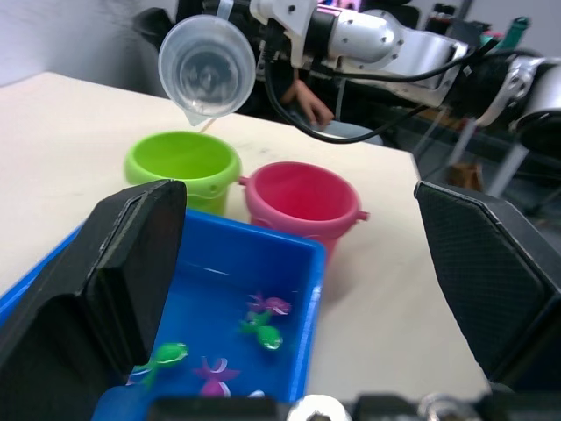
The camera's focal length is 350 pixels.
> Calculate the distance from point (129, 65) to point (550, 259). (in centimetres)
103.4 cm
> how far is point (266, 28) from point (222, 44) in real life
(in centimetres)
4.3 cm
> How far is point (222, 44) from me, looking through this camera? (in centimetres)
27.6 cm
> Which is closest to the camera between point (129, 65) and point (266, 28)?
Point (266, 28)
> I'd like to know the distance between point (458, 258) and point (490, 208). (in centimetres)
1.3 cm
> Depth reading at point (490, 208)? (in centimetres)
7.0 cm
